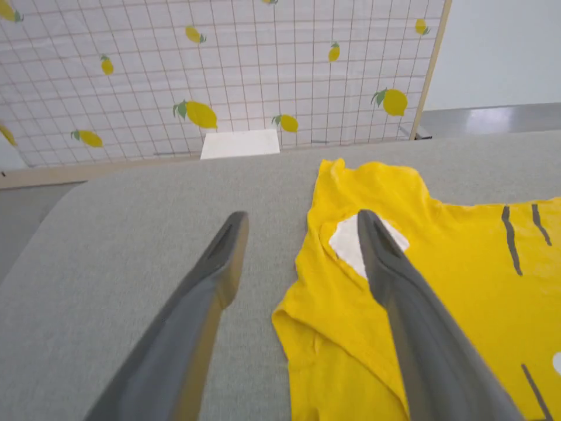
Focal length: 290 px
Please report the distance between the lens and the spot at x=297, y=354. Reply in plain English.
It's 19.7 cm away.
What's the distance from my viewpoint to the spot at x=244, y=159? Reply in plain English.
Close to 39.2 cm.
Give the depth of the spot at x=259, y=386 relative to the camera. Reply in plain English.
That's 18.6 cm.
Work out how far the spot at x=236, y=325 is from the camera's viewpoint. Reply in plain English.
The depth is 21.5 cm.
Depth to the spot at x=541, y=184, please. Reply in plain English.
I'd say 31.2 cm.
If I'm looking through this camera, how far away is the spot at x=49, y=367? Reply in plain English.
20.7 cm from the camera.
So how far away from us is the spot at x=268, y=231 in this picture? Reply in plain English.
The camera is 28.1 cm from the spot at x=268, y=231.
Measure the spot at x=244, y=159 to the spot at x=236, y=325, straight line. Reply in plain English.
~23.6 cm
